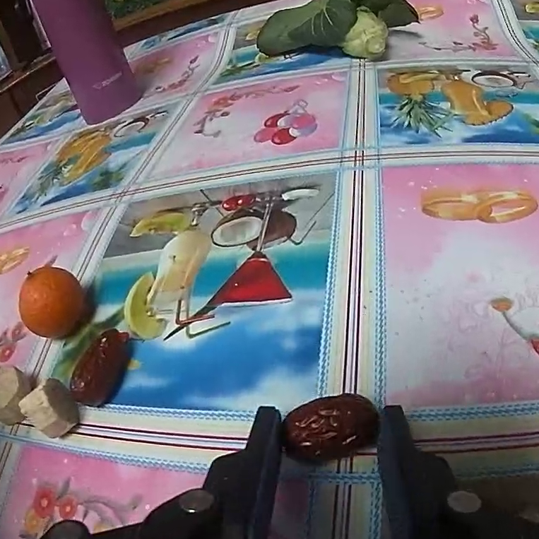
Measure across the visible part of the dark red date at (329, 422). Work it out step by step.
Actual span ≈ 1.9 cm
Endpoints: (326, 396), (335, 460)
Apparent span = √((335 − 326)² + (460 − 396)²) = 65 px
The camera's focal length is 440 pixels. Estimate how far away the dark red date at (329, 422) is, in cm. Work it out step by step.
Depth = focal length × actual span ÷ apparent span = 440 × 1.9 ÷ 65 = 12.9 cm
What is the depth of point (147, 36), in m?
1.03
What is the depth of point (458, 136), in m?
0.22
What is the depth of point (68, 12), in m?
0.26
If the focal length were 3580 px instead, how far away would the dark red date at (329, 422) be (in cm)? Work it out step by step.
Depth = focal length × actual span ÷ apparent span = 3580 × 1.9 ÷ 65 = 104.6 cm
